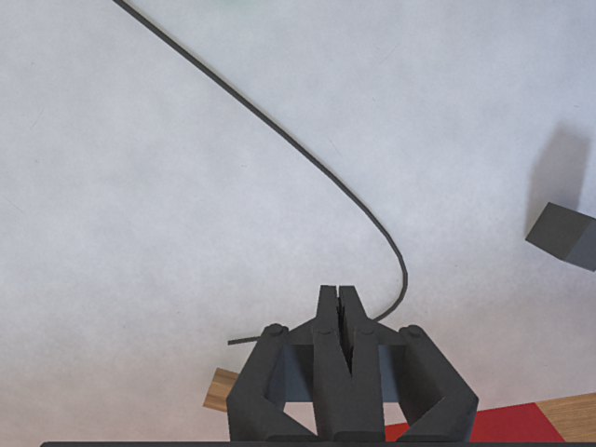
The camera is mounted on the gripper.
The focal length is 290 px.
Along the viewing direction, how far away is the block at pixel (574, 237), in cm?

Approximately 24.3cm.

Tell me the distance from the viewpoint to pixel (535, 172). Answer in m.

Around 0.271m.

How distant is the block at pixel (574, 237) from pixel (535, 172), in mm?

Approximately 69mm.

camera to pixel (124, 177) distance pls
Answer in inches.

Approximately 11.4in.

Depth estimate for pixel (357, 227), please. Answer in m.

Around 0.298m.

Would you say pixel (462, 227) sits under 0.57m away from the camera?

Yes

